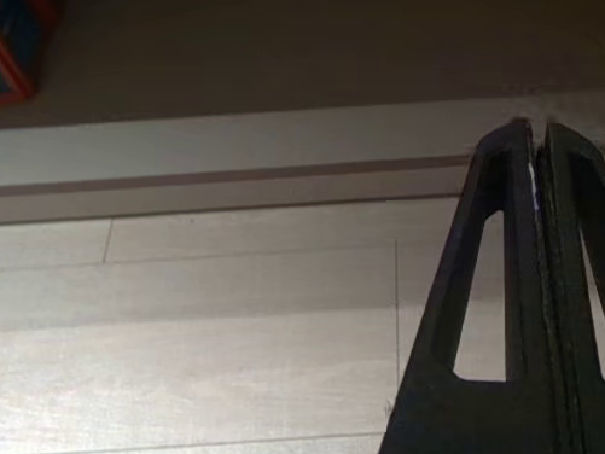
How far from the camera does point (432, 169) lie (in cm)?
79.8

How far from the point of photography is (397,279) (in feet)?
2.651

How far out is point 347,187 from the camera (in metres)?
0.835

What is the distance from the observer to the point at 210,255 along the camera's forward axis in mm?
865

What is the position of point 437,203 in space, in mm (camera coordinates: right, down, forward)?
(148, -26, 842)

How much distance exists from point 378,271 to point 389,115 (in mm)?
163

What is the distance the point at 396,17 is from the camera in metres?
0.887

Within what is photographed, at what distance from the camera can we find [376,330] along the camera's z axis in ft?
2.576

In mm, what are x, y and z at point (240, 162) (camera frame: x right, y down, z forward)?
(-58, -67, 828)

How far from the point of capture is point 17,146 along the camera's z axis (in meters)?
0.891

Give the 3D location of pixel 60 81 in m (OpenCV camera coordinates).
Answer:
(-0.258, -0.162, 0.927)

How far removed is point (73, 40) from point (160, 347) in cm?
37.7

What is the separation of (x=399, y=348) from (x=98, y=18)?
0.524m

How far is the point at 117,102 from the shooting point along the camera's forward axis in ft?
2.941

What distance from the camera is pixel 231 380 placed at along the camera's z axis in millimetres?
789

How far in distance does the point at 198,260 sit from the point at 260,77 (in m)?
0.207

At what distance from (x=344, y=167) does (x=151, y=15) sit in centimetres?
32.2

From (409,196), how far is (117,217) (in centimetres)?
31.8
